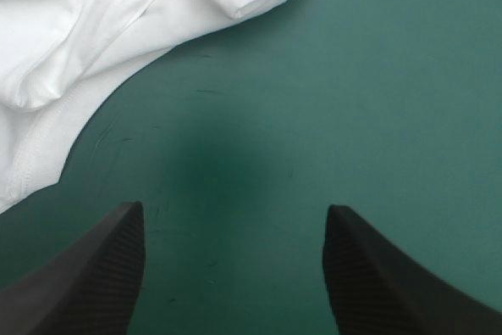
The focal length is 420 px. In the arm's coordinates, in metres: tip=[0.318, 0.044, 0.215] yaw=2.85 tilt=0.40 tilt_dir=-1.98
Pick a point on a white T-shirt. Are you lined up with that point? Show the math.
White T-shirt: at (64, 16)
Where the gripper would land: (220, 183)
Gap right in the picture ≈ -0.093 m
Gap up in the picture ≈ 0.096 m
Picture right, in the arm's axes = (cos(yaw), sin(yaw)) = (cos(2.85), sin(2.85)) = (-0.958, 0.287)
Picture up, in the arm's axes = (-sin(yaw), cos(yaw)) = (-0.287, -0.958)
Move = gap right × picture right + gap up × picture up = -0.093 × (-0.958, 0.287) + 0.096 × (-0.287, -0.958) = (0.062, -0.119) m
New position = tip + move = (0.318, 0.044) + (0.062, -0.119) = (0.380, -0.075) m
Distance to move = √(0.062² + (-0.119)²) = 0.134 m
Lined up (within 0.02 m)? 0.134 ≥ 0.02, so no
